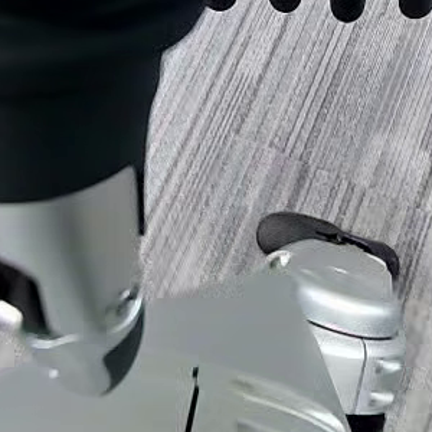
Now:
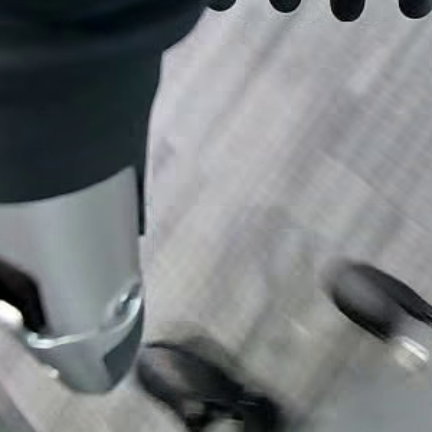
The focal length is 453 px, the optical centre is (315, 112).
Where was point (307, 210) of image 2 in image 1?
[224, 184]
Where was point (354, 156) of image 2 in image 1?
[256, 125]
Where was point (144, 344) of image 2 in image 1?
hidden
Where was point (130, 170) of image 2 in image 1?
on the gripper
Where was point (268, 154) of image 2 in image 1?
[178, 144]
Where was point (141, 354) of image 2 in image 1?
hidden
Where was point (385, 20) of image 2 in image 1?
[258, 6]
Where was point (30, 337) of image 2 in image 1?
on the gripper
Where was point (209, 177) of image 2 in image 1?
hidden
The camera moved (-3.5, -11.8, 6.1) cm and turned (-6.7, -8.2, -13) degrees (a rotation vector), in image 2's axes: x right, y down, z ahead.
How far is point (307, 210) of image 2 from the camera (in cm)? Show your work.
Same point in image 1: (224, 184)
Lens distortion: small
With the camera's turn undone = (224, 184) rotated by (6.7, 8.2, 13) degrees = (283, 116)
Shift in y = 116 − 210 = -94 px
Pixels from centre = 116 − 112 = 4 px
Depth = (focal length × move down − pixels from centre × move ahead) / shift = (453 × (-11.8) − 4 × 6.1) / (-94) = (-5345.4 − 24.4) / (-94) = -5369.8 / (-94) = 57.1 cm
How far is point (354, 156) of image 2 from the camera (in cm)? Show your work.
Same point in image 1: (256, 125)
Lens distortion: small
With the camera's turn undone = (256, 125) rotated by (6.7, 8.2, 13) degrees = (325, 66)
Shift in y = 66 − 156 = -90 px
Pixels from centre = 66 − 112 = -46 px
Depth = (focal length × move down − pixels from centre × move ahead) / shift = (453 × (-11.8) − (-46) × 6.1) / (-90) = (-5345.4 − (-280.6)) / (-90) = -5064.8 / (-90) = 56.3 cm
